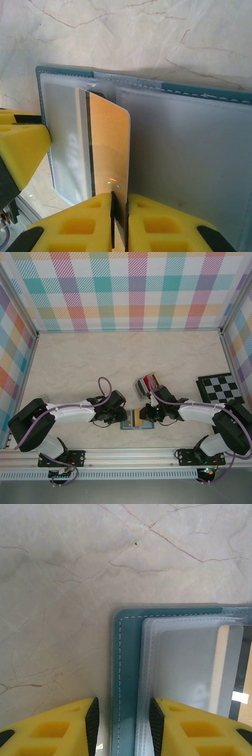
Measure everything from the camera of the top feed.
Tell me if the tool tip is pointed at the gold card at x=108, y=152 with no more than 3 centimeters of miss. Yes.
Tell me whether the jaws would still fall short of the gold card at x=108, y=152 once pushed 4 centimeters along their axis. No.
